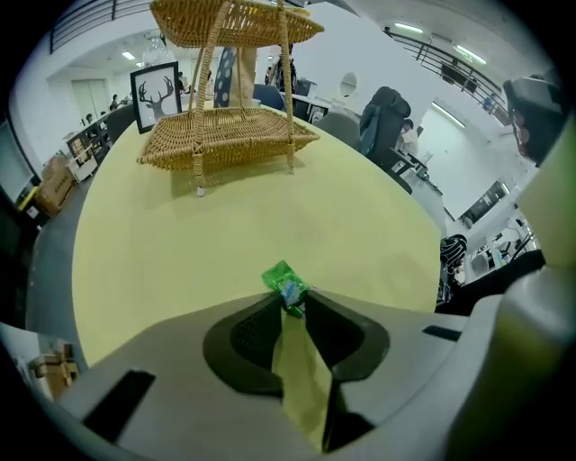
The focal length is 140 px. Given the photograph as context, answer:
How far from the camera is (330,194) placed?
0.206 meters

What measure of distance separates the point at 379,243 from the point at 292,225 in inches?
4.97

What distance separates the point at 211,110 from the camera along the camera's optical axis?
0.723ft

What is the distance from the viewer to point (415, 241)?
192 millimetres

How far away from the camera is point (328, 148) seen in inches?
13.00

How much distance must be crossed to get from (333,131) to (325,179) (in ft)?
3.451

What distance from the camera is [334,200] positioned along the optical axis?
201 mm

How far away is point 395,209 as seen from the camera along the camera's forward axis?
0.759ft

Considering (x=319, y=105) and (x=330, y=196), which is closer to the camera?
(x=330, y=196)

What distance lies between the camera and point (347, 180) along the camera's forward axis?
9.70 inches

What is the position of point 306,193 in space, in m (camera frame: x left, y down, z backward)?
(-0.025, -0.052, -0.196)

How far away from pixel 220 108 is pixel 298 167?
0.776 ft

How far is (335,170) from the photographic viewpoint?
258mm

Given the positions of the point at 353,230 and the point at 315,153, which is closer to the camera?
the point at 353,230

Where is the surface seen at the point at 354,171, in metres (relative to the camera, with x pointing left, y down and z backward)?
(-0.146, -0.128, -0.277)

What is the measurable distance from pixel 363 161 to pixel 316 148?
14.2cm

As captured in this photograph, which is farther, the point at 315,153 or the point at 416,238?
the point at 315,153
